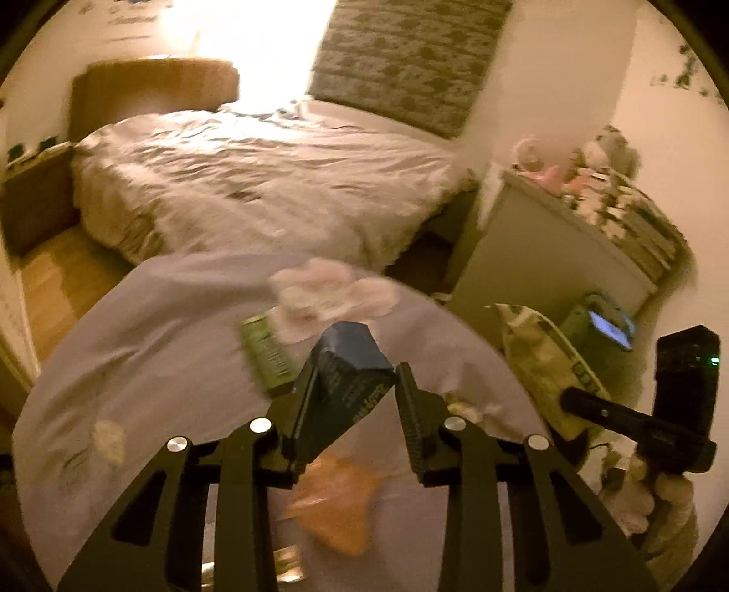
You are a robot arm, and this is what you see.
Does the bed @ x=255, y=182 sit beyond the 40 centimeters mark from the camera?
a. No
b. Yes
b
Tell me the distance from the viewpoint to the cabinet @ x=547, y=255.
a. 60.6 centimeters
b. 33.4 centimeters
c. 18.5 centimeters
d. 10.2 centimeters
a
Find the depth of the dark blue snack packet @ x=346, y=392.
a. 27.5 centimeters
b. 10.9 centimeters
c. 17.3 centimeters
b
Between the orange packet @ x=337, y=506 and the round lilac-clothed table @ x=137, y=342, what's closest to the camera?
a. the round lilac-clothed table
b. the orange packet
b
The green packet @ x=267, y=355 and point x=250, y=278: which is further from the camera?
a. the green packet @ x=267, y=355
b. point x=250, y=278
b
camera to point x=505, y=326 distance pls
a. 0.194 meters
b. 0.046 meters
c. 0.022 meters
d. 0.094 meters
a
